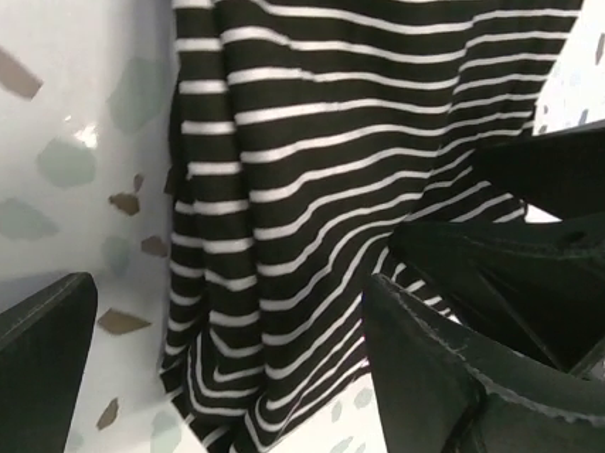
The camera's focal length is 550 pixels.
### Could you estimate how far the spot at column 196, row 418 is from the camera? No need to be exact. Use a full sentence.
Looking through the camera, the spot at column 196, row 418 is about 18cm away.

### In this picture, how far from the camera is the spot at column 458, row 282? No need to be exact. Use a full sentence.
From where the picture was taken, the spot at column 458, row 282 is about 21cm away.

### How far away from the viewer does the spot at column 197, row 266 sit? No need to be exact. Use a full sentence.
The spot at column 197, row 266 sits 16cm from the camera.

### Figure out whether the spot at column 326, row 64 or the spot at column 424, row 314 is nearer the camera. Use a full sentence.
Comparing how far the spot at column 424, row 314 and the spot at column 326, row 64 are from the camera, the nearer is the spot at column 424, row 314.

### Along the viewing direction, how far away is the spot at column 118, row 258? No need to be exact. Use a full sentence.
From the viewpoint of this photo, the spot at column 118, row 258 is 15cm away.

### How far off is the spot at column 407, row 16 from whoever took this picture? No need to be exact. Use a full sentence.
From the lens, the spot at column 407, row 16 is about 16cm away.

